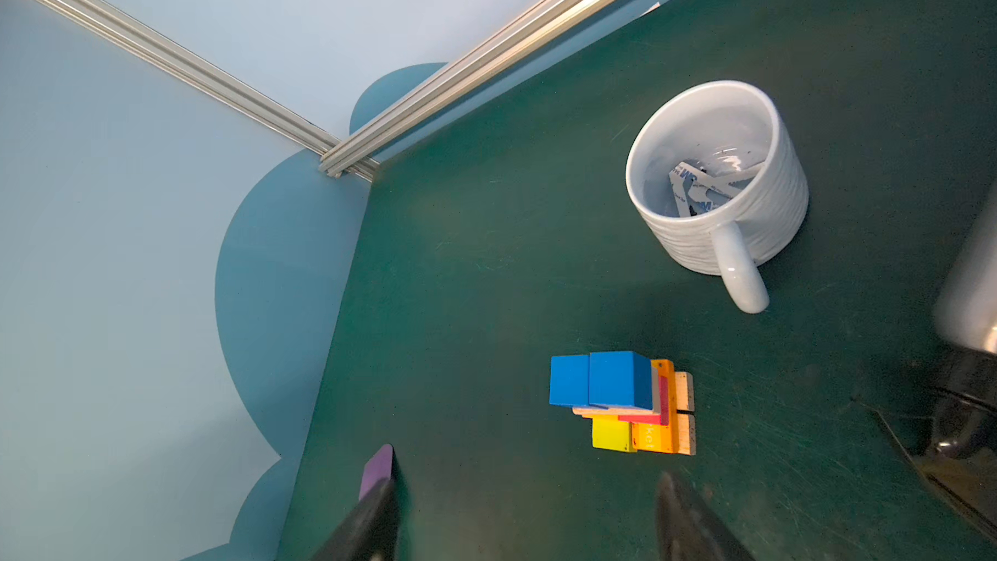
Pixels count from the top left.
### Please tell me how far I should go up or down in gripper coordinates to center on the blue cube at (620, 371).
down 5.4 cm

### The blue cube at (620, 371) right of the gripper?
yes

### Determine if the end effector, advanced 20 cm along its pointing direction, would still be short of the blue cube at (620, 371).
no

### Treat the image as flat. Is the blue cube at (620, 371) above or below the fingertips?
above

